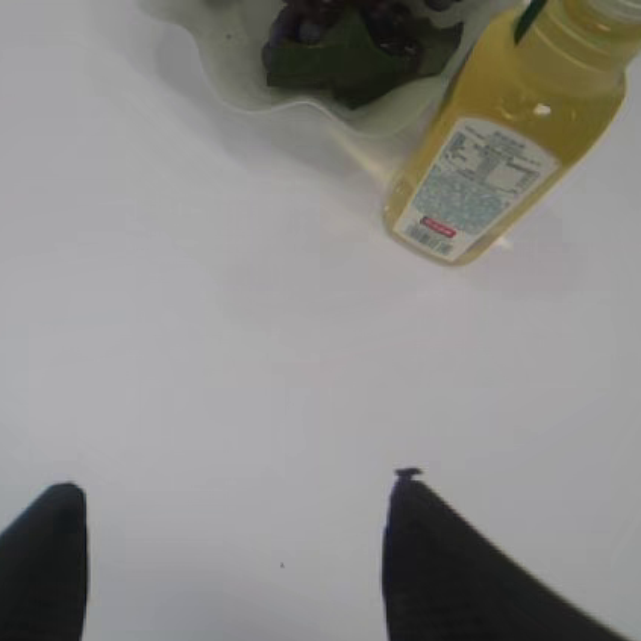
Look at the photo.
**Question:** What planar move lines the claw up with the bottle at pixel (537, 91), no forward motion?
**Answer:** To center the bottle at pixel (537, 91) on the tool axis, the gripper moves 11 centimeters right and 6 centimeters up.

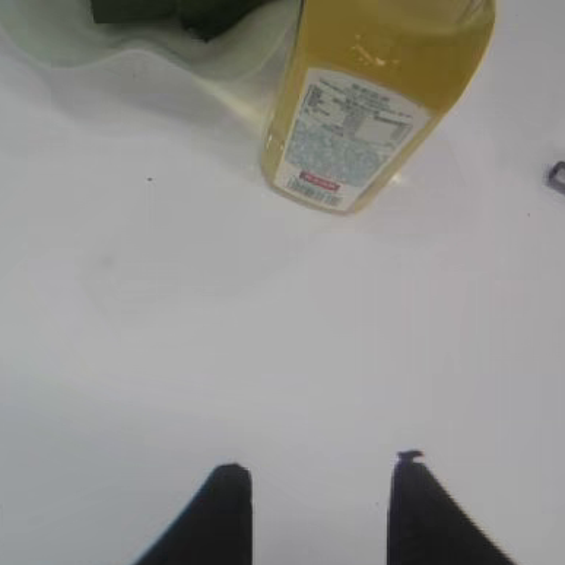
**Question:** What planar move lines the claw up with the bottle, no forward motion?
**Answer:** To center the bottle on the tool axis, the gripper moves 2 centimeters right and 7 centimeters up.

